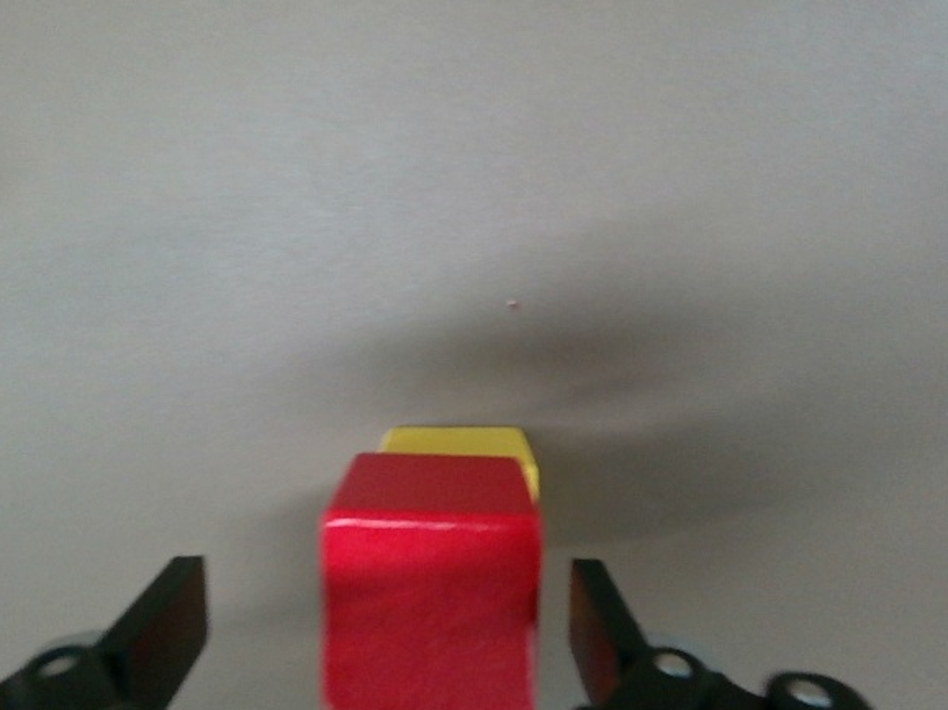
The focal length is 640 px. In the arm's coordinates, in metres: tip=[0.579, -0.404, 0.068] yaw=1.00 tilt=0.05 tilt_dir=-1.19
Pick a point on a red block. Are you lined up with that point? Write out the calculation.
Red block: pixel (429, 535)
Spot straight below the gripper: (389, 573)
Error right in the picture ≈ 0.012 m
Error up in the picture ≈ 0.018 m
Picture right, in the arm's axes = (cos(yaw), sin(yaw)) = (cos(1.00), sin(1.00)) = (0.540, 0.841)
Picture up, in the arm's axes = (-sin(yaw), cos(yaw)) = (-0.841, 0.540)
Move = error right · picture right + error up · picture up = 0.012 · (0.540, 0.841) + 0.018 · (-0.841, 0.540) = (-0.009, 0.020) m
Target = tip + move = (0.579, -0.404) + (-0.009, 0.020) = (0.570, -0.384) m
Distance to move = √((-0.009)² + 0.020²) = 0.022 m
Lined up (within 0.02 m)? 0.022 ≥ 0.02, so no
